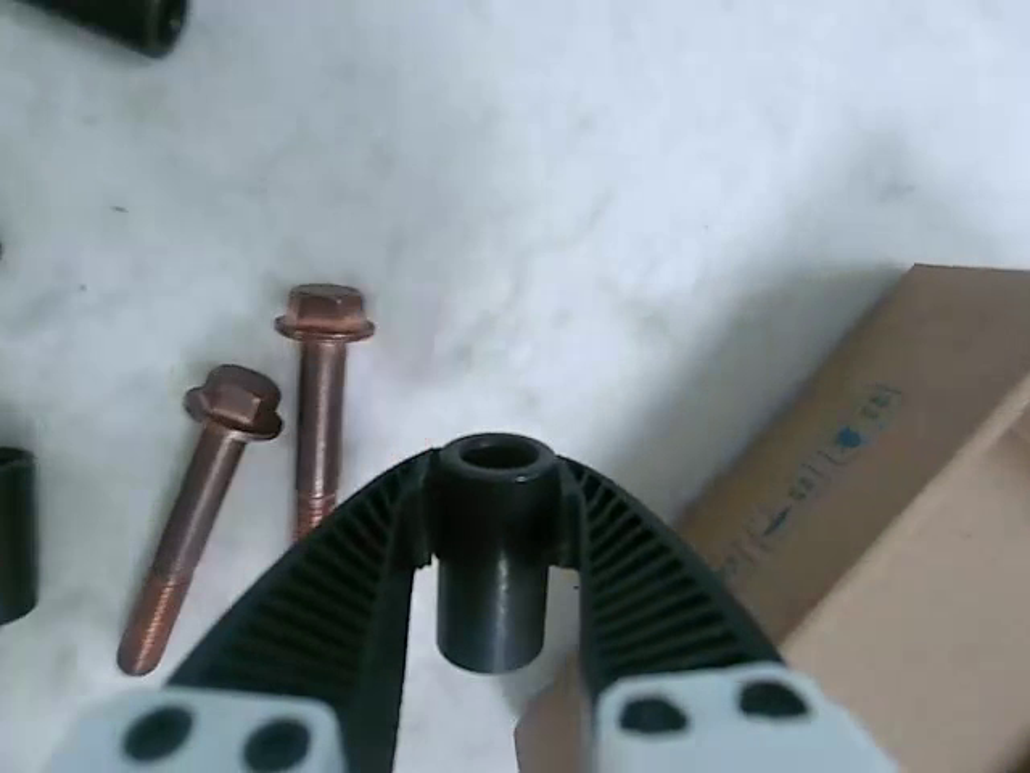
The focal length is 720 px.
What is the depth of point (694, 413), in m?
0.18
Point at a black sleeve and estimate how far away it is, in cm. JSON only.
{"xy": [491, 564], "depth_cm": 12.0}
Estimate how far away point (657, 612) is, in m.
0.09
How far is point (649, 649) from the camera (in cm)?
8.7
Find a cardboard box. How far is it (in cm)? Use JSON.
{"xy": [902, 485], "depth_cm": 12.8}
